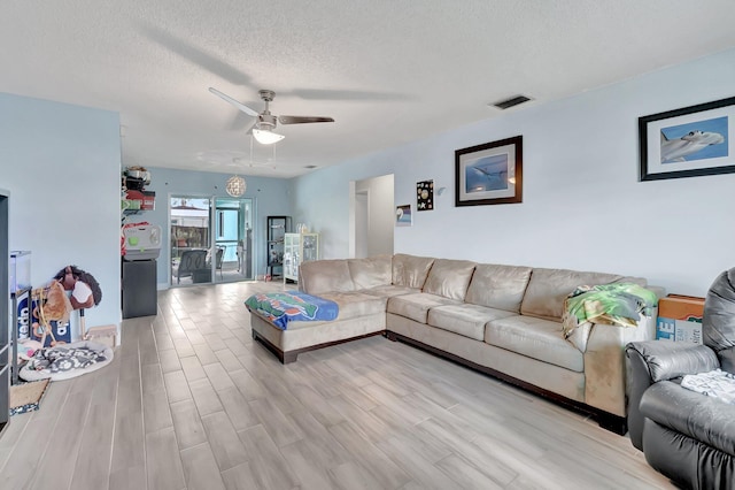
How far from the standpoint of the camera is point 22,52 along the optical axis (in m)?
2.49

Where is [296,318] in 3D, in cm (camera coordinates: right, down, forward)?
(-66, 69, 320)

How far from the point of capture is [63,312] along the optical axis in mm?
3295

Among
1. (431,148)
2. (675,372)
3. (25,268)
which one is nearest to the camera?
(675,372)

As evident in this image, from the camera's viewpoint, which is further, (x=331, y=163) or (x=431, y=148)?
(x=331, y=163)

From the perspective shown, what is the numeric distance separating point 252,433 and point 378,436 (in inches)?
30.9

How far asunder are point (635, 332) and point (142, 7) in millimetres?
3633

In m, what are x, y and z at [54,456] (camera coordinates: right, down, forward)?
(-1.74, 1.18, 1.90)

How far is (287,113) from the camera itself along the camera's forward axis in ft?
12.7

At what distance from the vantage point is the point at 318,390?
106 inches

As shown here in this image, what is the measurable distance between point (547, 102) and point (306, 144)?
10.9 ft

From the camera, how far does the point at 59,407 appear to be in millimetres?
2410

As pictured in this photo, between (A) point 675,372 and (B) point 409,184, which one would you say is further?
(B) point 409,184

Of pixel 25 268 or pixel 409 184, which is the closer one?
pixel 25 268

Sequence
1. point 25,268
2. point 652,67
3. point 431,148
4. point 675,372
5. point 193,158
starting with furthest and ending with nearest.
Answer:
point 193,158 > point 431,148 > point 25,268 > point 652,67 > point 675,372

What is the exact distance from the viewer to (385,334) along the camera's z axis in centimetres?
405

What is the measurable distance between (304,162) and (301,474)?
582 centimetres

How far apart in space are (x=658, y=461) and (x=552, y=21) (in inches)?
99.9

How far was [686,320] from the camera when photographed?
7.95 ft

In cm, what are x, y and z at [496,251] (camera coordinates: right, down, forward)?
(152, 7, 402)

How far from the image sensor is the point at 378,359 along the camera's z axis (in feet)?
11.0

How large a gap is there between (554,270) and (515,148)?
1418 millimetres

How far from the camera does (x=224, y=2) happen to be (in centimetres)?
194
